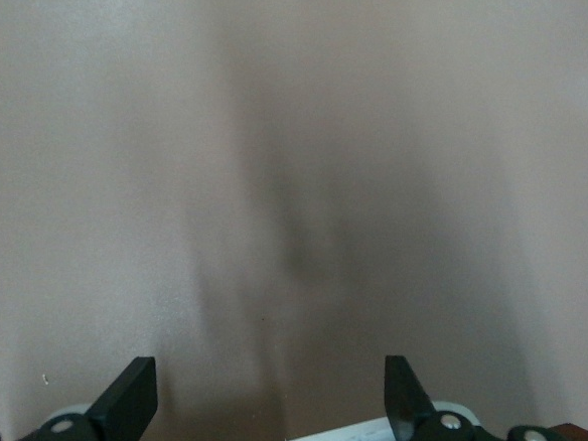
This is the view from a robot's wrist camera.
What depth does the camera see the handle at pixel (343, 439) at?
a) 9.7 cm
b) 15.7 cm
b
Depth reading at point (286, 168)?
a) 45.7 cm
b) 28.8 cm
b
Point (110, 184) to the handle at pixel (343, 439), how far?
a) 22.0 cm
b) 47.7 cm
a
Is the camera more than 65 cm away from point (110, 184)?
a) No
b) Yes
a
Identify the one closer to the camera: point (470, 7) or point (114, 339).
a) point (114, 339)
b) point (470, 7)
a
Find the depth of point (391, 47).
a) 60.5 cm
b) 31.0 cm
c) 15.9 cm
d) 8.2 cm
b
